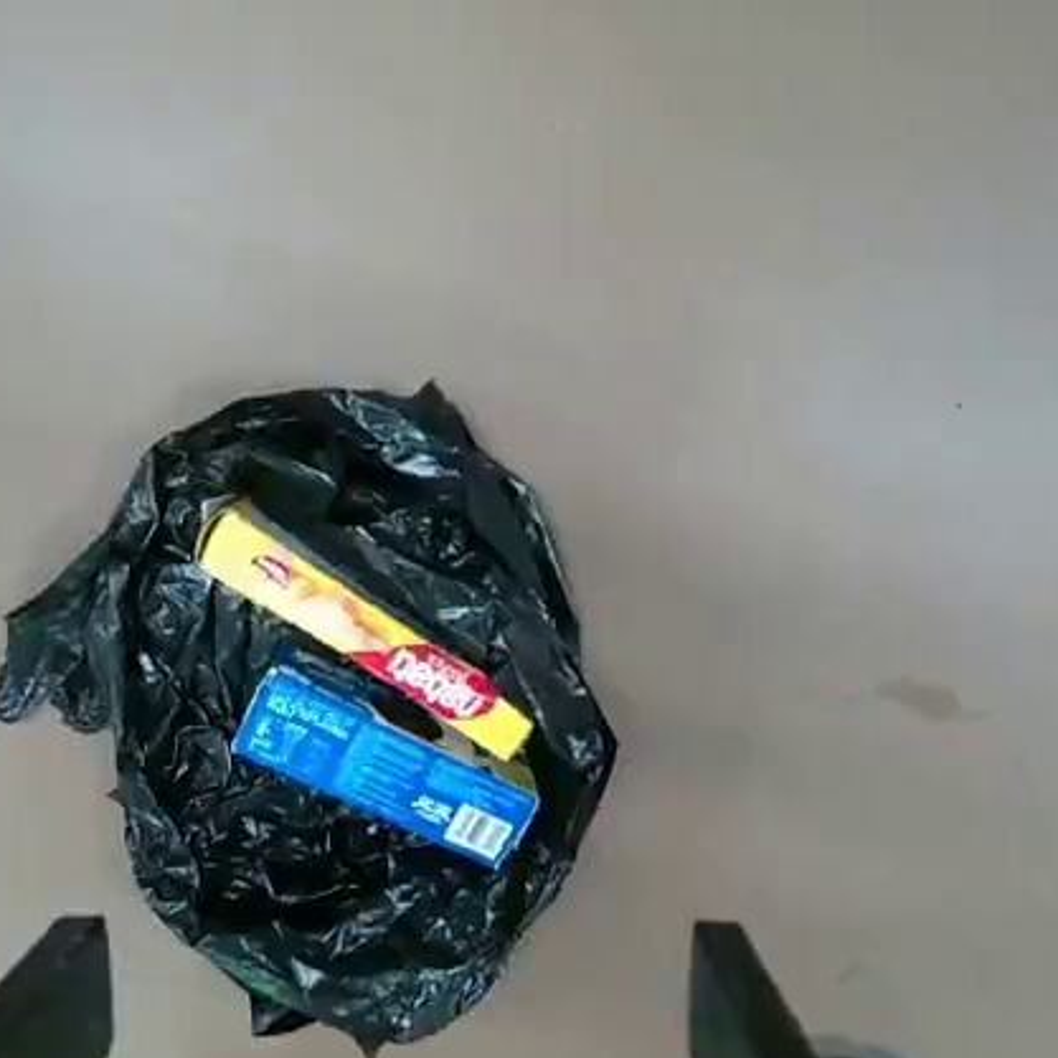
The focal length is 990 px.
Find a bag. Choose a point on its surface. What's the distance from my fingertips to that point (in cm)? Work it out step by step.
Where the fingertips would meet: pixel (406, 937), depth: about 15.6 cm
Bag: pixel (305, 871), depth: about 63.7 cm
Forward = object depth - fingertip depth = 63.7 - 15.6 = 48.1 cm
Right of the fingertips: about -9.1 cm
Down from the fingertips: about 11.4 cm
Straight-line distance = sqrt(forward^2 + right^2 + down^2) = sqrt(48.1^2 + (-9.1)^2 + 11.4^2) = 50.3 cm
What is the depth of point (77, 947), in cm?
12.9
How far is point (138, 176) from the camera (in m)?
0.535
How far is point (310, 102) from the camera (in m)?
0.532
